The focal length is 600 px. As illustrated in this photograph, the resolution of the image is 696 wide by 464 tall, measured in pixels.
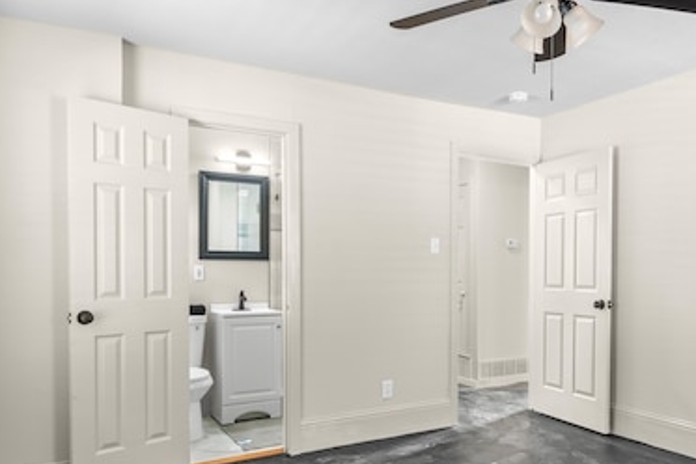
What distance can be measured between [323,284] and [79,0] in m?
1.97

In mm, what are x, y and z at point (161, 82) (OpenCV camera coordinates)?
(-1027, -831, 3669)

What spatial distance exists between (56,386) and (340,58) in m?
2.33

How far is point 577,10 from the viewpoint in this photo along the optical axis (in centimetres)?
213

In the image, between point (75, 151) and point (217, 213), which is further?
point (217, 213)

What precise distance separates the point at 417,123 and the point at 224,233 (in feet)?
6.11

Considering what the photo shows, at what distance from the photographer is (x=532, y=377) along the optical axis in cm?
464

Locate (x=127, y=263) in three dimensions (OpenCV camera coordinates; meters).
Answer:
(-1.12, 0.18, 3.31)

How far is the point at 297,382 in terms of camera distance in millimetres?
3823

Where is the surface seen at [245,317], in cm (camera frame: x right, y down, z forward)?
(-76, 67, 471)

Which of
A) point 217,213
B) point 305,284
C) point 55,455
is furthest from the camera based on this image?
point 217,213

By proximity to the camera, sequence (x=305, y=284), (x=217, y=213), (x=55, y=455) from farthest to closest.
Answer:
(x=217, y=213)
(x=305, y=284)
(x=55, y=455)

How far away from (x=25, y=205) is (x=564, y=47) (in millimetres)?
2648

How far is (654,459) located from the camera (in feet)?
11.1

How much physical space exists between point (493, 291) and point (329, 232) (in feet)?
8.02

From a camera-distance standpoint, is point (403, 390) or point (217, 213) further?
point (217, 213)

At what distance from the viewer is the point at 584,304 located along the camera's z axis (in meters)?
4.15

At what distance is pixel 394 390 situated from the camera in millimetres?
4140

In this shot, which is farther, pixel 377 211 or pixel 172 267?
pixel 377 211

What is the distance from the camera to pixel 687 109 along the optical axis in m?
3.61

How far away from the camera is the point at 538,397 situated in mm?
4564

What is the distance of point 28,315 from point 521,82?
10.3 feet

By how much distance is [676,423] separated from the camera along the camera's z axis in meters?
3.51
